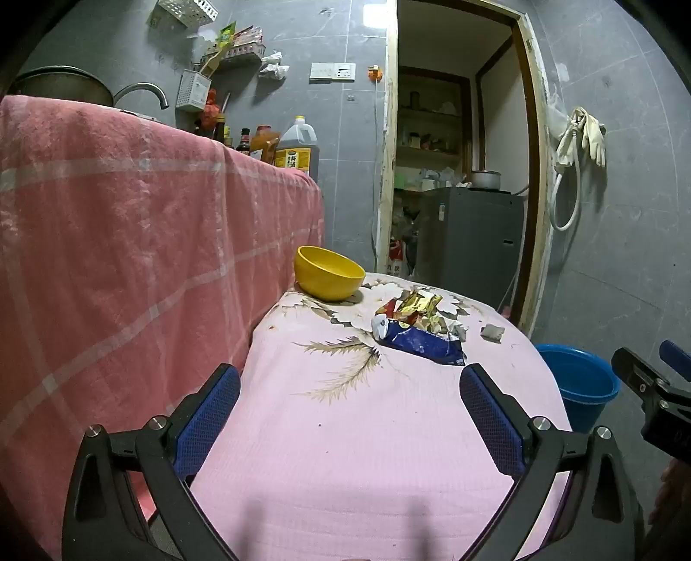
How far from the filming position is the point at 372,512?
13.4 cm

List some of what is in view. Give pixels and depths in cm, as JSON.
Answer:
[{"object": "small table", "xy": [346, 453], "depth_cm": 18.5}, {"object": "yellow bowl", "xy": [329, 273], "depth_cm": 44.2}, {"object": "pink checked cloth", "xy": [130, 225], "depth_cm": 12.3}, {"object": "crumpled dark blue wrapper", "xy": [426, 343], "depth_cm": 33.5}]

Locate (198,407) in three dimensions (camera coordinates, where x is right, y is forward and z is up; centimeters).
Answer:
(-5.0, 7.3, -3.9)

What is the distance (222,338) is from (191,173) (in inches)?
6.69

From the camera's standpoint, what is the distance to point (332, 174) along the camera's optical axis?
882 millimetres

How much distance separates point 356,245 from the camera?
95.4cm

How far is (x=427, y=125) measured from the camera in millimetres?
1894

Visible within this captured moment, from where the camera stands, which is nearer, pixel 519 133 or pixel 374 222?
pixel 374 222

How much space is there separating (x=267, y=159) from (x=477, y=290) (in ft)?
4.02

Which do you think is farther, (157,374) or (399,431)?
(399,431)

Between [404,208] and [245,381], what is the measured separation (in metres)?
1.77

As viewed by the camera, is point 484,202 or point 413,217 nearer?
point 484,202

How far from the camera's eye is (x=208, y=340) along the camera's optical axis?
0.785ft

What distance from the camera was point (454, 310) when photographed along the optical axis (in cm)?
49.9

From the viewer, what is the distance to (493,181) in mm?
1300

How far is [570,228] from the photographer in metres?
0.82

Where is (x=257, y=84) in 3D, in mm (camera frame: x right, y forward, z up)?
(-359, 777, 826)

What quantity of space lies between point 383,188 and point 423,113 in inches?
63.29
